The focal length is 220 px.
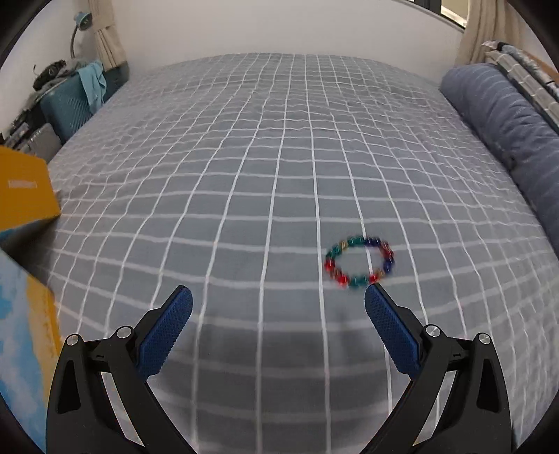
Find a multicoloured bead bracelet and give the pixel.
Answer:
[360, 260]

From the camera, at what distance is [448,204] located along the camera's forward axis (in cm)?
24.0

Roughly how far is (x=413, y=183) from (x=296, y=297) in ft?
0.794

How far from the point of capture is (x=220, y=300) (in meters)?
0.165

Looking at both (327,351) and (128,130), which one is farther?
(128,130)

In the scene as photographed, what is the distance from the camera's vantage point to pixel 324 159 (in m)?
0.292

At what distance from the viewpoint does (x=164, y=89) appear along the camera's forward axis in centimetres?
56.5

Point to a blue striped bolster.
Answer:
(507,122)

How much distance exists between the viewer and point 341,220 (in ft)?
0.719

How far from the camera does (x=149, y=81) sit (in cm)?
61.6

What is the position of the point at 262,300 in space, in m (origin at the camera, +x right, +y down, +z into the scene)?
(-0.012, 0.057, 0.166)

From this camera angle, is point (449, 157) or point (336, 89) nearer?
point (449, 157)

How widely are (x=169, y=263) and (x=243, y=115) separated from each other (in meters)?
0.348

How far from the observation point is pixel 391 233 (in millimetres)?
207

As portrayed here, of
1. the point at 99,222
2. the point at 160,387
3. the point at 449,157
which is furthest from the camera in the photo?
the point at 449,157

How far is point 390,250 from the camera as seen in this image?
192 millimetres

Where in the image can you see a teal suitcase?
(70, 105)

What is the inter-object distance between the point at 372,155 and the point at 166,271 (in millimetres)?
326

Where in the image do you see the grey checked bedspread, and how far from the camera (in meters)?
(280, 157), 0.294 meters

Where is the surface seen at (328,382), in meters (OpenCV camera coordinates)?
(0.036, 0.110, 0.122)
